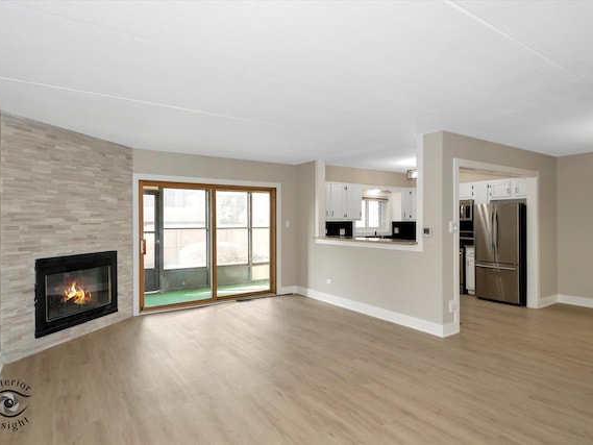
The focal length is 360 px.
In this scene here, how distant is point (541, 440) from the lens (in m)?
2.29

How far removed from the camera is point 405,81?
2838 mm

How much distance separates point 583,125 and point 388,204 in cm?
446

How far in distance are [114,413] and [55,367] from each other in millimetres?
1327

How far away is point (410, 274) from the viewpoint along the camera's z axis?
188 inches

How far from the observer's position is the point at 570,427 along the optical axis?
243cm

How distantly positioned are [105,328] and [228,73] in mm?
3849

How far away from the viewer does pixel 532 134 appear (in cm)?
460

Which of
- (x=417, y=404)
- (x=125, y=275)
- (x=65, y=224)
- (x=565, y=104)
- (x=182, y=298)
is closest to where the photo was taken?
(x=417, y=404)

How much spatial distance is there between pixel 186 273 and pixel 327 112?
3884 mm

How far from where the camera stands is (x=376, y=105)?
3459 mm

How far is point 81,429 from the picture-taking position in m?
2.47

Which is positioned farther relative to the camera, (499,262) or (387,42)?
(499,262)

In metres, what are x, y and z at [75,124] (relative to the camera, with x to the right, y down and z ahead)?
(-2.51, -1.11, 4.13)

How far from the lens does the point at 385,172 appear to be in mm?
7998

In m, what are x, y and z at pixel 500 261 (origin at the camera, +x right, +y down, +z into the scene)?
(3.46, 0.65, 6.05)

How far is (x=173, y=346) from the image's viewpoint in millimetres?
4097

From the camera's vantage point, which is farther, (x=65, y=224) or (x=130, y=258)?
(x=130, y=258)

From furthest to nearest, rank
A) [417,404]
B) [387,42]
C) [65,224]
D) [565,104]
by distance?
[65,224], [565,104], [417,404], [387,42]

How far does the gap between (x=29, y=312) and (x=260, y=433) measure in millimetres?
3050

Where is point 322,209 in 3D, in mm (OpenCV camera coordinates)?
(475, -228, 6541)

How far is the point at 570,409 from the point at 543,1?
2779mm

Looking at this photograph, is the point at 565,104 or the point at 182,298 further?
the point at 182,298
